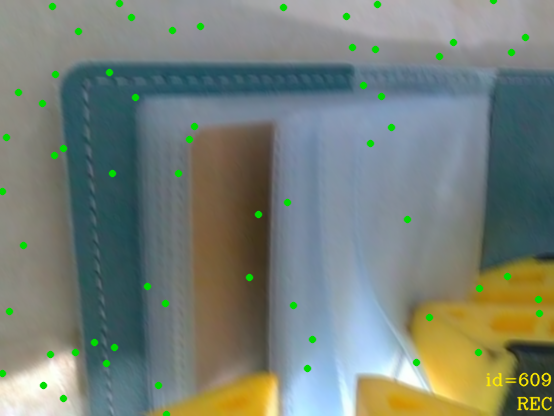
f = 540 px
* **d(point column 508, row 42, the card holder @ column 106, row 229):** 114mm.
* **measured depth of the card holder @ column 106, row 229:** 98mm.
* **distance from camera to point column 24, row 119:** 90mm.
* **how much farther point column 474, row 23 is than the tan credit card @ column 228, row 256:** 38mm.
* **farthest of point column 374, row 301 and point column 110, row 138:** Point column 374, row 301.
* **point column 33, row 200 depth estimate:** 94mm.
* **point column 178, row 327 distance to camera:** 98mm.
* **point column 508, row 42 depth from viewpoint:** 141mm.
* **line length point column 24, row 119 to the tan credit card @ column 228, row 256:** 40mm.
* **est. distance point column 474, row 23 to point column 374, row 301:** 76mm.
